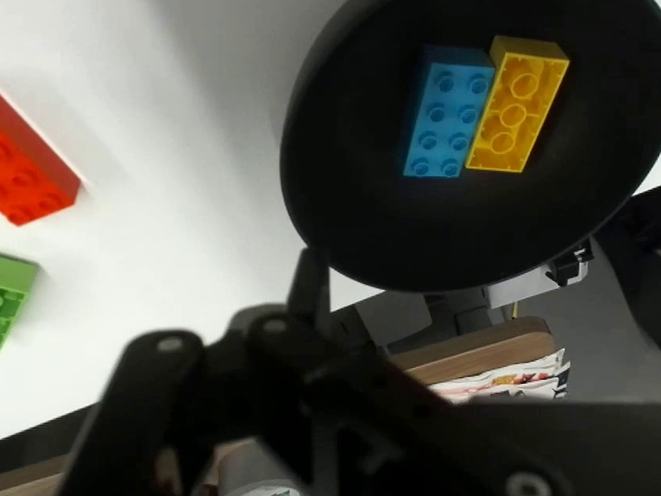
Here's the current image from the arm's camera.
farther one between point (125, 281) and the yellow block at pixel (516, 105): Point (125, 281)
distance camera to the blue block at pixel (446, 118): 0.26 metres
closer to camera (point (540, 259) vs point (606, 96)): Point (606, 96)
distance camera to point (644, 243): 0.96 metres
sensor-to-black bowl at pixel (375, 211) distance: 0.30 metres
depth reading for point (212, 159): 0.30 metres
